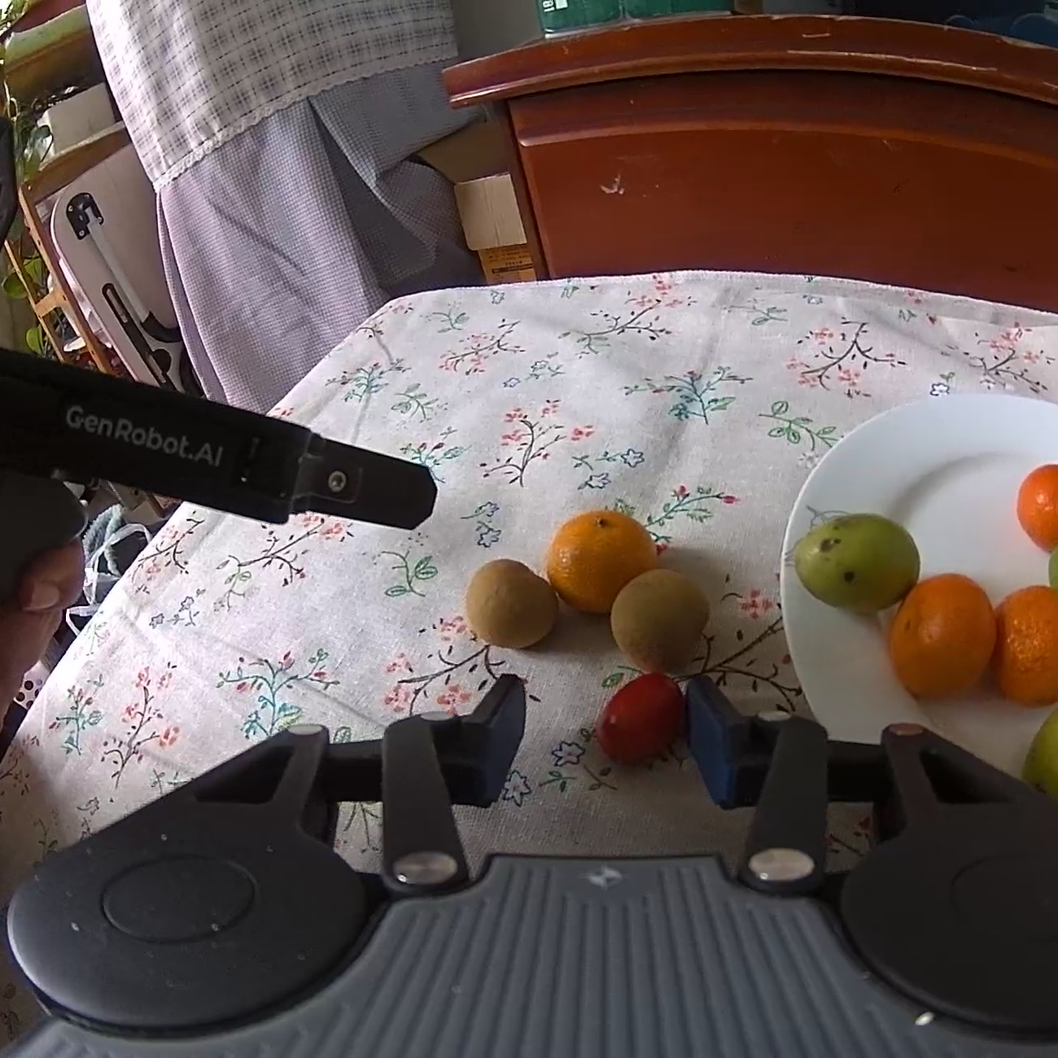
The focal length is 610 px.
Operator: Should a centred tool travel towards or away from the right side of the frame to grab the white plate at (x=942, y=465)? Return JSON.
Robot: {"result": "towards"}
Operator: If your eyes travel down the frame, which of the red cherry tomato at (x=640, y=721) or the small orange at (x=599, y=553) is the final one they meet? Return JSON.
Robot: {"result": "the red cherry tomato"}
